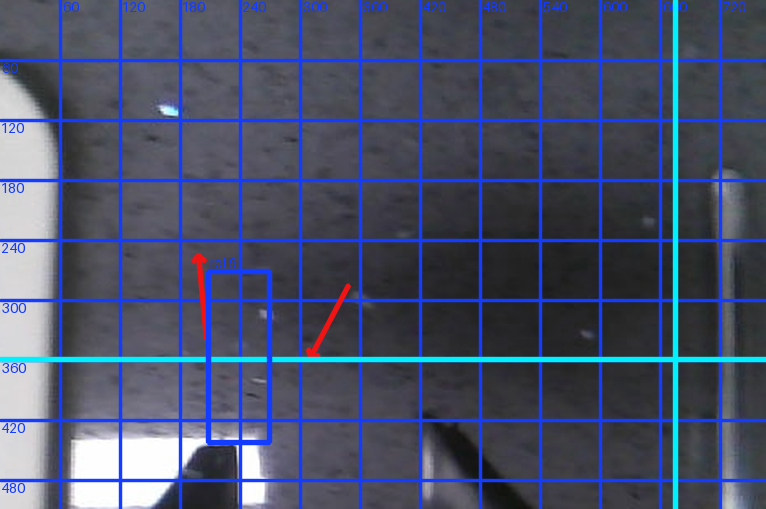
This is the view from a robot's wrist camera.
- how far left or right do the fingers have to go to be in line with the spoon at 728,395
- 11.8 centimeters right
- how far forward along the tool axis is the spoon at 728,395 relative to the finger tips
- 11.8 centimeters
